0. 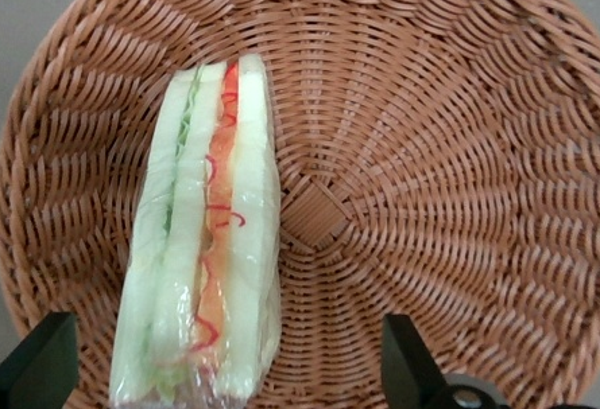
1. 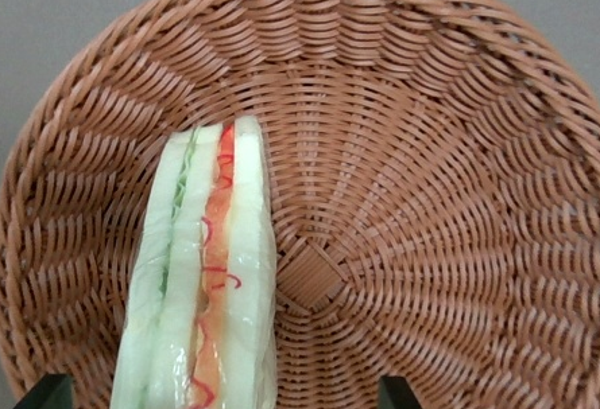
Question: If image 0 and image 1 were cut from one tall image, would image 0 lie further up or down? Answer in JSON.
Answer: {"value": "down"}

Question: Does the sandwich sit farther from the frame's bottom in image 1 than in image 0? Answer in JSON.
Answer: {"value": "no"}

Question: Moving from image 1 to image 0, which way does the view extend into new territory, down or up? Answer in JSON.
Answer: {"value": "down"}

